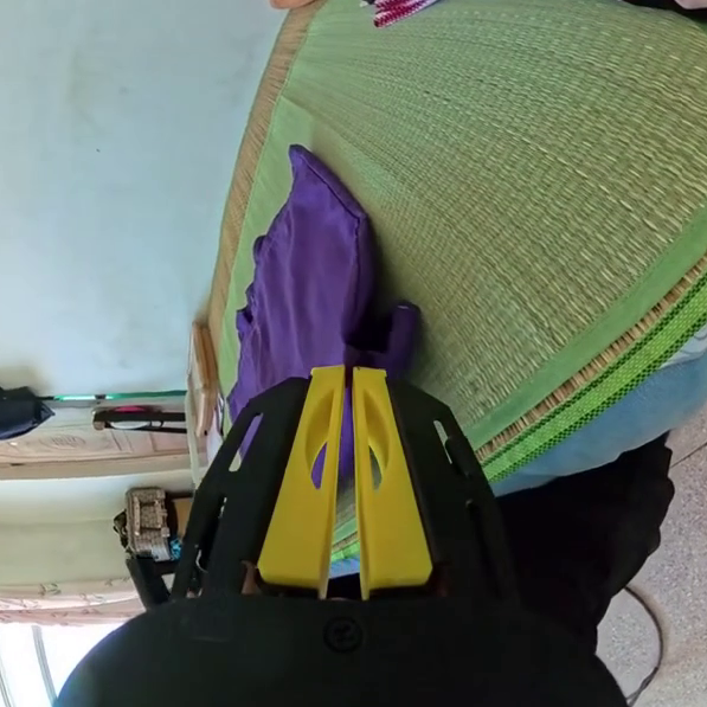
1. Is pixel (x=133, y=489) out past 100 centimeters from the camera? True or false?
True
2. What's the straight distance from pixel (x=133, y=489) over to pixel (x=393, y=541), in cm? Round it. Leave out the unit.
330
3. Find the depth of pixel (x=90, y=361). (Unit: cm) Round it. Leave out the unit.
139
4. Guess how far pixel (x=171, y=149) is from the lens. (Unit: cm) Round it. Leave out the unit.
89
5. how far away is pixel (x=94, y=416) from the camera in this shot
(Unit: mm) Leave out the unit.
1574
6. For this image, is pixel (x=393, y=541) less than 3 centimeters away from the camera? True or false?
False
